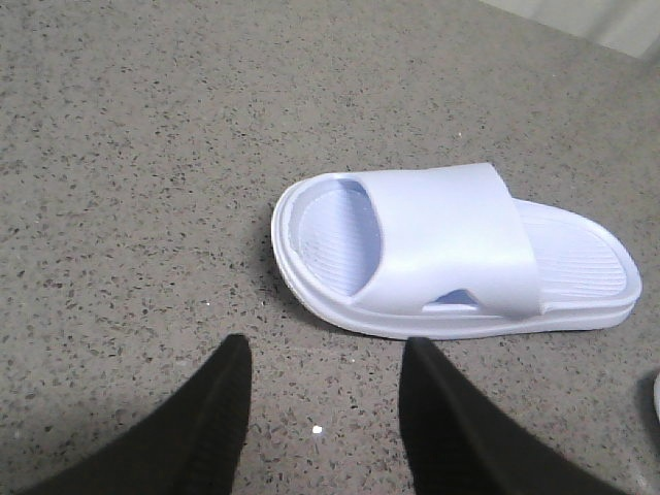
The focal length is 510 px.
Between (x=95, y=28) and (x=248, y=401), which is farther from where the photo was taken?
(x=95, y=28)

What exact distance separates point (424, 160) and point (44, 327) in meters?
0.257

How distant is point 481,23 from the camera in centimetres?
53.6

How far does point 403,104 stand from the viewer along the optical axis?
15.58 inches

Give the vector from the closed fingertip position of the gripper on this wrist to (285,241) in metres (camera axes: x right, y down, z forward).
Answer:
(-0.021, -0.026, 0.116)

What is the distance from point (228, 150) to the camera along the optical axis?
30.0 cm

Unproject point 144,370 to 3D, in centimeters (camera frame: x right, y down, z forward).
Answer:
(-7.6, 5.9, 21.0)

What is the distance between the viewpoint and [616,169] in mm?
459

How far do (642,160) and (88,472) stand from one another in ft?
1.785

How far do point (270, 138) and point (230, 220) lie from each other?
0.239 ft

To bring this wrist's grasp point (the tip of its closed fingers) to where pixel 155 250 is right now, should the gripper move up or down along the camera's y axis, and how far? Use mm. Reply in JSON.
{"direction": "up", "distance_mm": 22}

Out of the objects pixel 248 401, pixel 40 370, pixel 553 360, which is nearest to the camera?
pixel 248 401

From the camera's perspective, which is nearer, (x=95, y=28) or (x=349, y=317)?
(x=349, y=317)

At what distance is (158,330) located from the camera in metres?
0.222

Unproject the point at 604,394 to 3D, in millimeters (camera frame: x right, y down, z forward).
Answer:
(157, 96, 295)

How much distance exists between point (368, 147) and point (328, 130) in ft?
0.099

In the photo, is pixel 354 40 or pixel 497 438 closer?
pixel 497 438

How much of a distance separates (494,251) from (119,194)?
187mm

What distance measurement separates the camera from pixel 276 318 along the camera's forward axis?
0.246 m

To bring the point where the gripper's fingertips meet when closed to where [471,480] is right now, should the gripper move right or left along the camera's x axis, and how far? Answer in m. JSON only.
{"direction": "right", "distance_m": 0.020}

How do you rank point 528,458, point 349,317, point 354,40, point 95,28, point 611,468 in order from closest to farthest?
point 528,458, point 349,317, point 611,468, point 95,28, point 354,40

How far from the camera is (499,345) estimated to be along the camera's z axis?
0.287 m

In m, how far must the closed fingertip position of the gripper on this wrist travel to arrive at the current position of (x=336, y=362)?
0.132

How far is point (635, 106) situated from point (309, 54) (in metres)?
0.385

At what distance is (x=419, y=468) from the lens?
9.9 centimetres

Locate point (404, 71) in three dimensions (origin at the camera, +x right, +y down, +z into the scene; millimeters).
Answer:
(62, -130, 425)

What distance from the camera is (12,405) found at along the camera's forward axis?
0.612 feet
